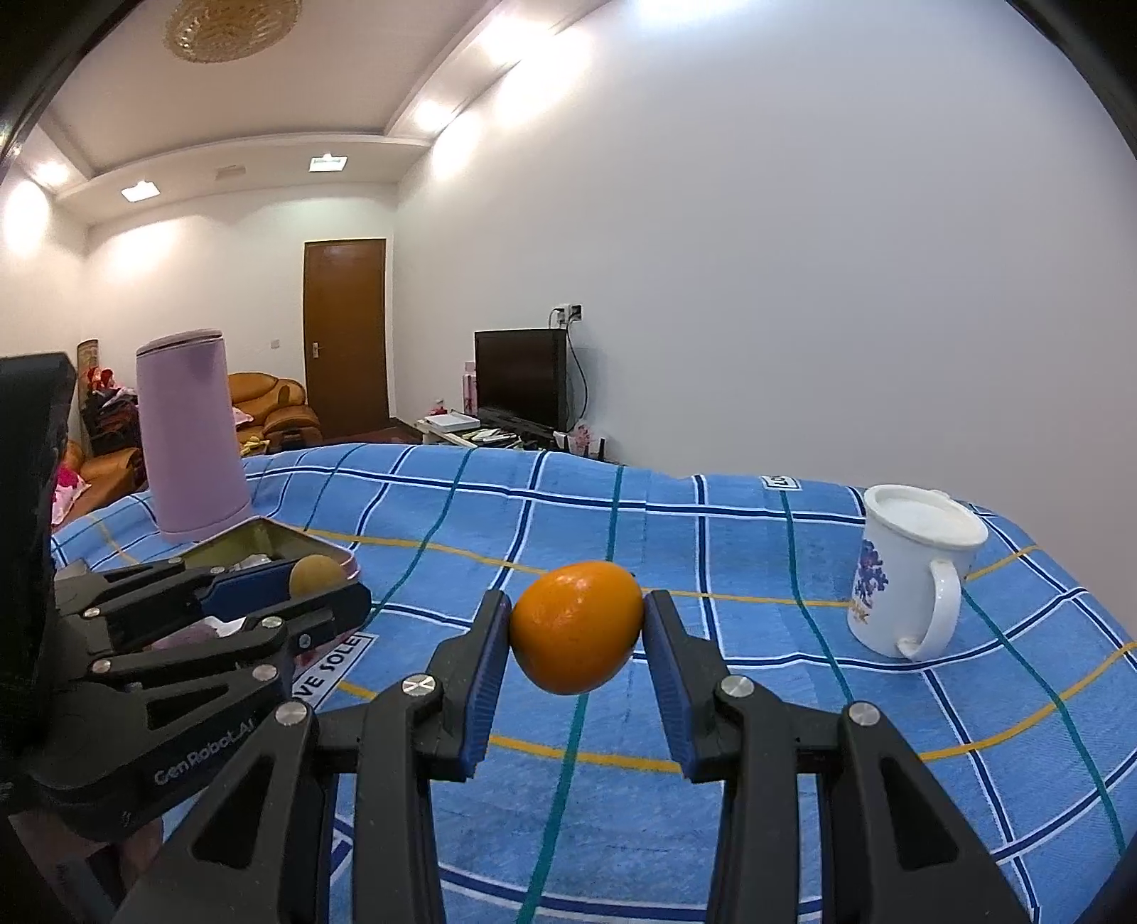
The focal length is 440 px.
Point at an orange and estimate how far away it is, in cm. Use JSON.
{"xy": [578, 620], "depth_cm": 10.6}
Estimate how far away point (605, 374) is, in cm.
175.5
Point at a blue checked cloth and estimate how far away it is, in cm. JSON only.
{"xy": [578, 819], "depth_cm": 14.4}
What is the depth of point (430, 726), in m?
0.068
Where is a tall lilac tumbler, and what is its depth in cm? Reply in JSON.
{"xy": [199, 489], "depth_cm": 34.9}
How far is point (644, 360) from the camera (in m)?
1.585
